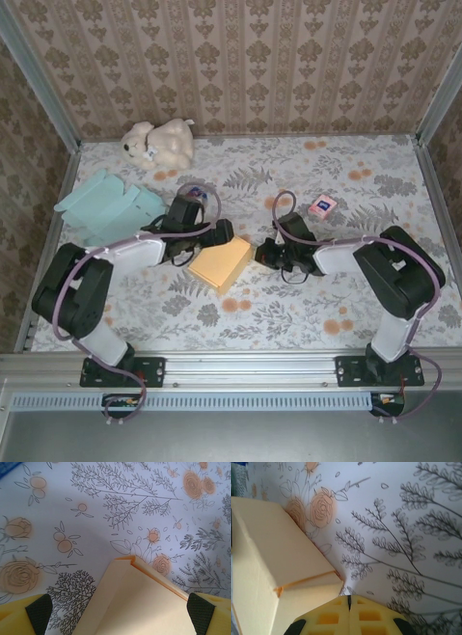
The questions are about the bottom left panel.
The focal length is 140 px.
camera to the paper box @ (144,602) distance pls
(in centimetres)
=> It's 10.4cm away.
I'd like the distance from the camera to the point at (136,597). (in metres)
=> Roughly 0.102m from the viewpoint.
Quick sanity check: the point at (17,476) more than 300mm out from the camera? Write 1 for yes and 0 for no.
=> 0
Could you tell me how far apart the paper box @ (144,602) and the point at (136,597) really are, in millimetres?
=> Estimated: 8mm.
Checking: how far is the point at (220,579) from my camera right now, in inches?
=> About 8.8in.
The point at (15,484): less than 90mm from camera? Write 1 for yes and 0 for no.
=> 0
